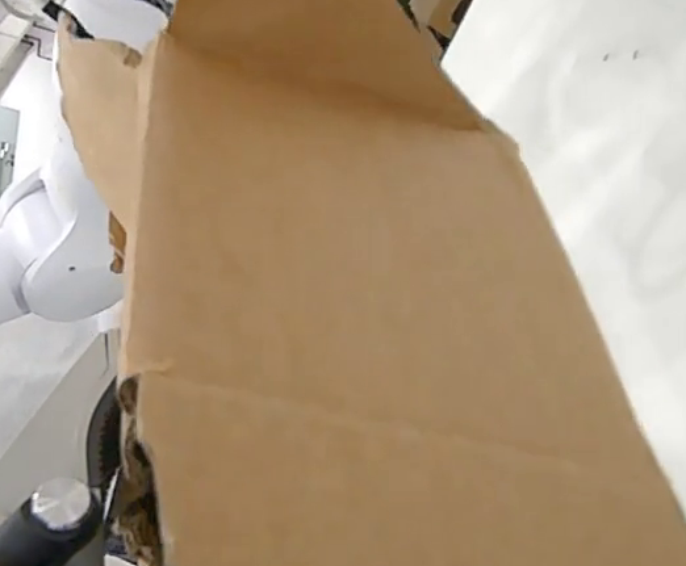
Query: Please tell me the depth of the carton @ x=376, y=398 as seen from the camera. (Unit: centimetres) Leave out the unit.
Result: 8
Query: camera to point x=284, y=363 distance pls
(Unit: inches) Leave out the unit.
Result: 3
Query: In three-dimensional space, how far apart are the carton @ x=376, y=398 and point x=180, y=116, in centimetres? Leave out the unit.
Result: 5
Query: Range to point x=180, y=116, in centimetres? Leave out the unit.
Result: 10
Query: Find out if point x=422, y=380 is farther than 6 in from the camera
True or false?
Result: False.
